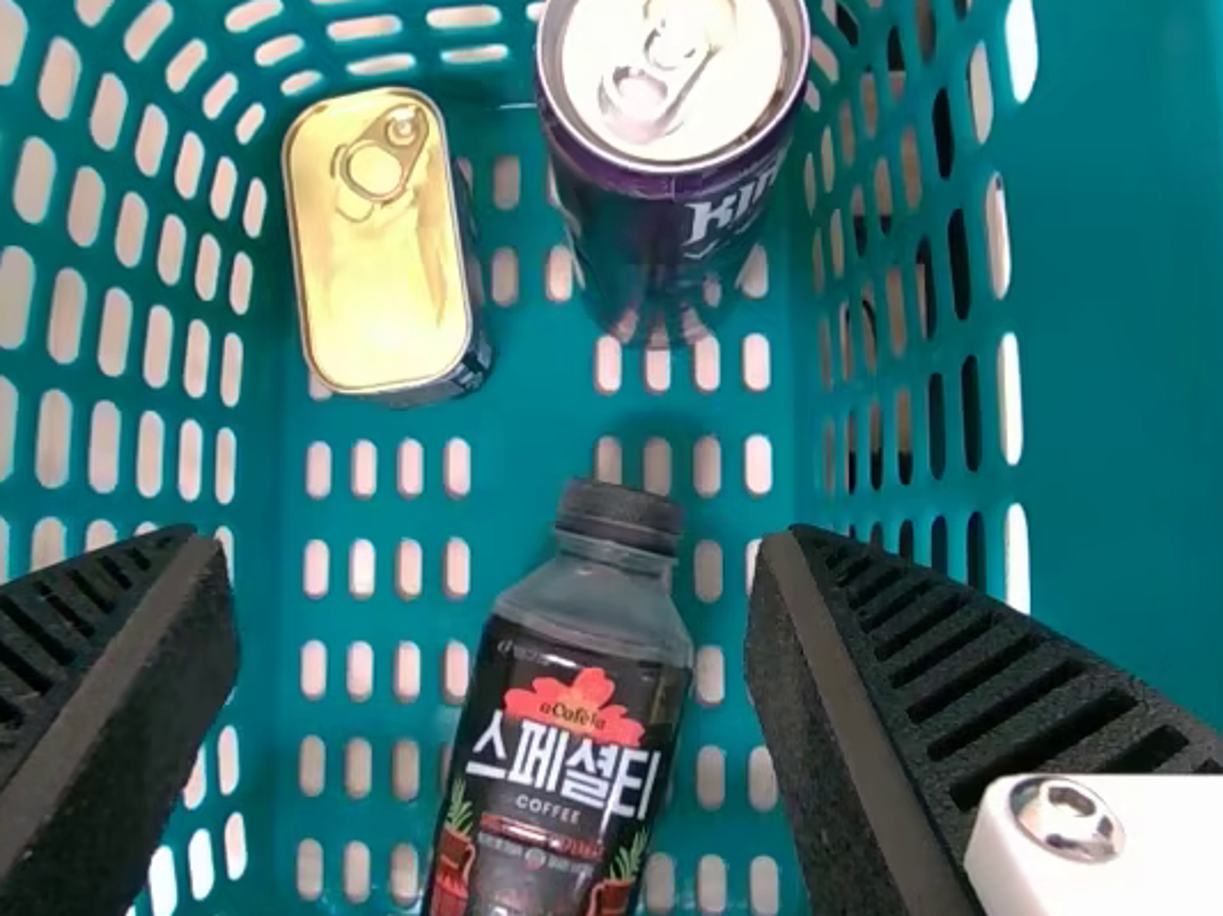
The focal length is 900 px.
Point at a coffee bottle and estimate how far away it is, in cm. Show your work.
Position in the image: (556, 772)
Opposite edges: (455, 740), (668, 789)
Size in pixels = sqrt((668 - 455)^2 + (789 - 740)^2) = 219 px
True size ≈ 6.3 cm
Depth = focal length * true size / size in pixels = 900 * 6.3 / 219 = 25.9 cm
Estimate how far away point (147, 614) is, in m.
0.10
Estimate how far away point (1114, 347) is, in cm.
14.1
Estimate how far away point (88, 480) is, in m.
0.25
